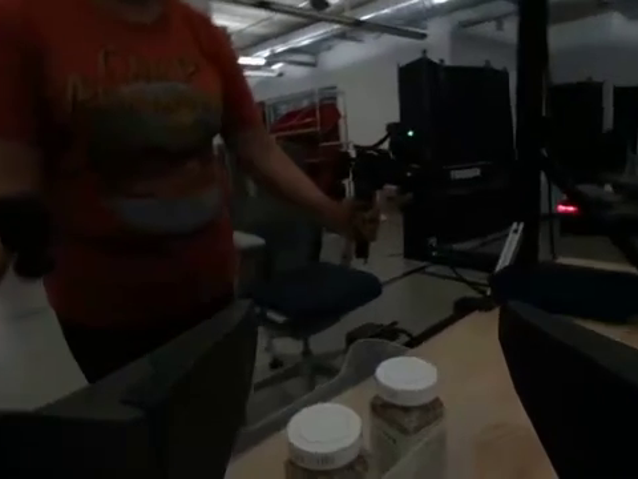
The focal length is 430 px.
Measured from the fingertips, the tan-lidded jar at (408, 407) is 21.3 cm away.
The arm's lateral step to align the jaws with the lid at (326, 427) is 2.1 cm left.
Viewed through the wrist-mounted camera, the lid at (326, 427) is displaced vertically from the gripper's boresight by 14.0 cm down.
The lid at (326, 427) is at a depth of 25.8 cm.
